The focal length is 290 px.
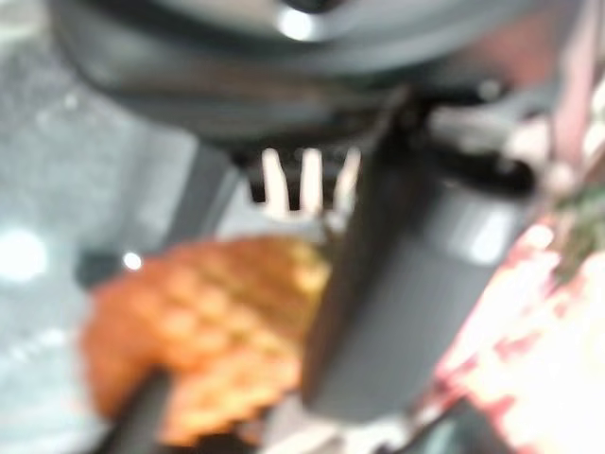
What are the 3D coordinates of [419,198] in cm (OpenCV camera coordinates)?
(1.7, -0.7, 4.7)

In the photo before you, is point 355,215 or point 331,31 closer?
point 331,31

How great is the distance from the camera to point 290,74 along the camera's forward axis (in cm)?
4.6

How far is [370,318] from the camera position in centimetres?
7.5

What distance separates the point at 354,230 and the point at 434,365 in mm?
45

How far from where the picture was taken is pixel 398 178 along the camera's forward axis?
0.164 feet

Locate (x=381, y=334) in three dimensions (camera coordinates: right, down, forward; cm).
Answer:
(1.7, 2.5, 7.6)

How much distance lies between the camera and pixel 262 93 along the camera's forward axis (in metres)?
0.051

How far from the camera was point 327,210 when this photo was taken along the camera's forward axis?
0.479 ft

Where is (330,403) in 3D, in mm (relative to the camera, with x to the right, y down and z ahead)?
(5, 57, 99)

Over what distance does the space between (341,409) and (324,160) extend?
0.094 metres

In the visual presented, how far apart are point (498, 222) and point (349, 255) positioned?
0.035 meters

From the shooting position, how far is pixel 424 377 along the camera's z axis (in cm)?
8.4

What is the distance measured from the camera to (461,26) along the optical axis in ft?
0.122

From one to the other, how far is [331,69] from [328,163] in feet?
0.260

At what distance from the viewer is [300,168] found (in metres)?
0.122

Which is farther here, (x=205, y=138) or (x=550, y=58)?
(x=205, y=138)

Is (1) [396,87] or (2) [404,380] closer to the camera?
(1) [396,87]

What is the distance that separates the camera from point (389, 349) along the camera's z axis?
7.8 cm

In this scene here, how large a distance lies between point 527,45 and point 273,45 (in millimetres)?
35

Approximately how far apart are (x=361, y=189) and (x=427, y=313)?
0.102 ft
